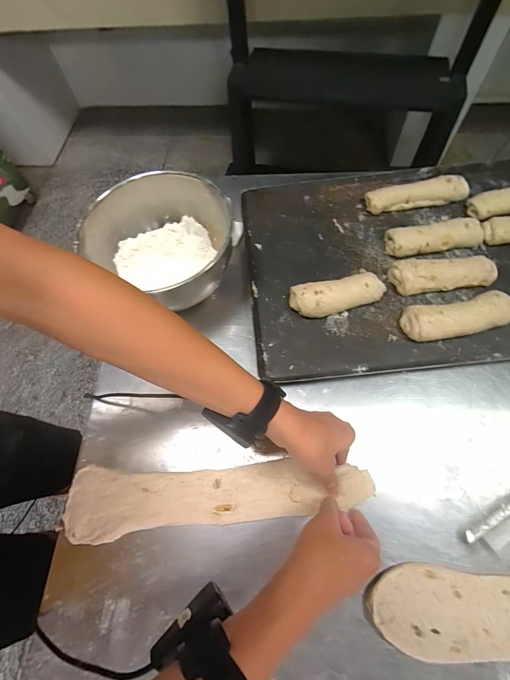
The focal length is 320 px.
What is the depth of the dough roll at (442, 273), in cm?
51.6
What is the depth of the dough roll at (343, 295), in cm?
50.8
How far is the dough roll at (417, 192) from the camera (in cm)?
58.6
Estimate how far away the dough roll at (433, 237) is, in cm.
54.6
